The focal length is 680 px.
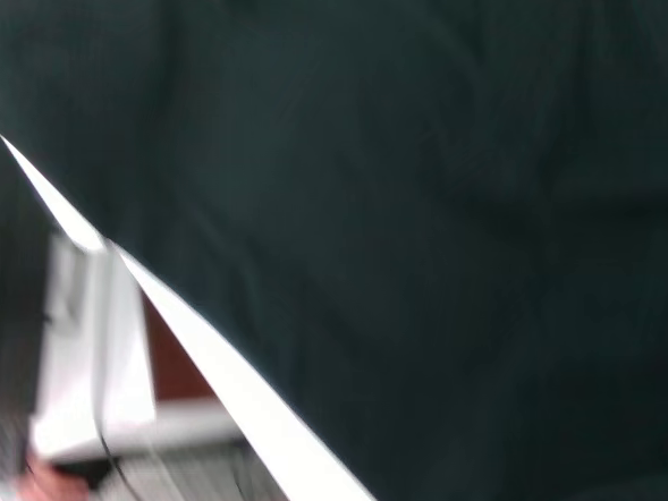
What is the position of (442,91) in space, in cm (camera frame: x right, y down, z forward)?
(4.3, -6.3, 27.1)

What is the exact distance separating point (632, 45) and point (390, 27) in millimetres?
100

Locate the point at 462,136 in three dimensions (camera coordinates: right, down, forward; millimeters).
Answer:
(49, -44, 264)

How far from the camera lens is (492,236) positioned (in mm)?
251

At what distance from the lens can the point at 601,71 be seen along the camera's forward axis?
0.773 feet

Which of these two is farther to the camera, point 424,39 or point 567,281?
point 424,39

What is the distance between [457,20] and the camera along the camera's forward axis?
0.27 metres

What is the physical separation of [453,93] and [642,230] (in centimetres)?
9.0

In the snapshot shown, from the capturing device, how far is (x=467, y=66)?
10.47 inches

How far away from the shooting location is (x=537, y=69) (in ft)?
0.82

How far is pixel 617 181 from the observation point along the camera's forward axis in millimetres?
228

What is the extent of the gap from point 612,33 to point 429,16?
0.246 ft

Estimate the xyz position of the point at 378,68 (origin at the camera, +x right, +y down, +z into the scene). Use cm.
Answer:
(1.9, -7.7, 29.2)

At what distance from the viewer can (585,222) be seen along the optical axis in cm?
23.3

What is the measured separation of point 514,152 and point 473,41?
49 mm

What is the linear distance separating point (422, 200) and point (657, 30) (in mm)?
99

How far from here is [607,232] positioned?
0.23 m

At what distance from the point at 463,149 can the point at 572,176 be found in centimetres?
4.4

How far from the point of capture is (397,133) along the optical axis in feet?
0.93
